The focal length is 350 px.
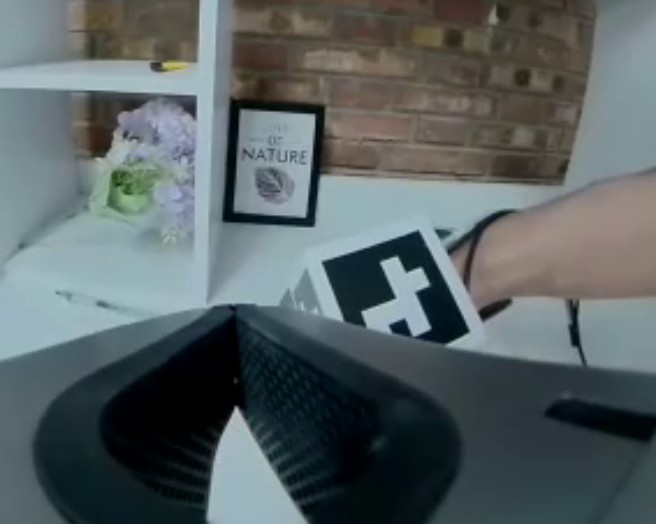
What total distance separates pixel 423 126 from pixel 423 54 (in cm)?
13.5

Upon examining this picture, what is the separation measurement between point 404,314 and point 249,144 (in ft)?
1.447

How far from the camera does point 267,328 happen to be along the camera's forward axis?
0.341 ft

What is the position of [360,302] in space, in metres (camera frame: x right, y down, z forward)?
(0.014, 0.018, 0.163)

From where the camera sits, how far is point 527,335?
47.3cm

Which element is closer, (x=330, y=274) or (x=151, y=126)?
(x=330, y=274)

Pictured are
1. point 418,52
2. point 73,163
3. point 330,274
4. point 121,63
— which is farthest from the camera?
point 418,52

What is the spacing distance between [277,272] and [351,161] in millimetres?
285

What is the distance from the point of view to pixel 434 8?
1.710 feet

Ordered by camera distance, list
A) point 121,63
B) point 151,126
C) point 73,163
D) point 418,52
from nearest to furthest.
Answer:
point 151,126
point 121,63
point 73,163
point 418,52

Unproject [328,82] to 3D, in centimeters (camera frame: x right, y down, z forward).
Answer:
(1.2, -30.6, 56.3)

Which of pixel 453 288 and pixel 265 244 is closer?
pixel 453 288

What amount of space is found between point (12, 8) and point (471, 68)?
0.753 metres

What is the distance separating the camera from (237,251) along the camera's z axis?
0.513 m

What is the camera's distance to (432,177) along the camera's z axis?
713 millimetres

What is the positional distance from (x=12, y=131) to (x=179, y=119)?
0.241m

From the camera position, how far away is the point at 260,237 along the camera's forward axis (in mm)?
557

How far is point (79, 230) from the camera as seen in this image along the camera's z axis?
1.416 ft

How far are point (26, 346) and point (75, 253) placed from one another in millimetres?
152

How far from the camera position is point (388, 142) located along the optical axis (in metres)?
0.652

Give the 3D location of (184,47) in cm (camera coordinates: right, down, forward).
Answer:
(-23.2, -35.2, 47.5)

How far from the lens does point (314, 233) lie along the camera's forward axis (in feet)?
1.954

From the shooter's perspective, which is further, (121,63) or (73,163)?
(73,163)
